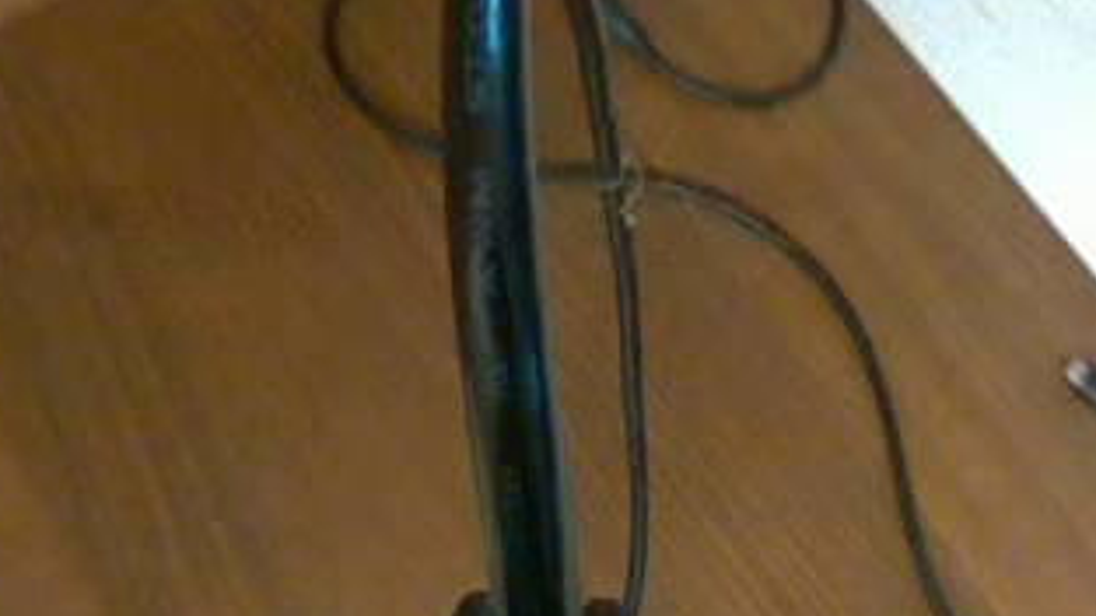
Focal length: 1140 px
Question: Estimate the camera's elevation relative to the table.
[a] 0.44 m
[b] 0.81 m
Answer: [a] 0.44 m

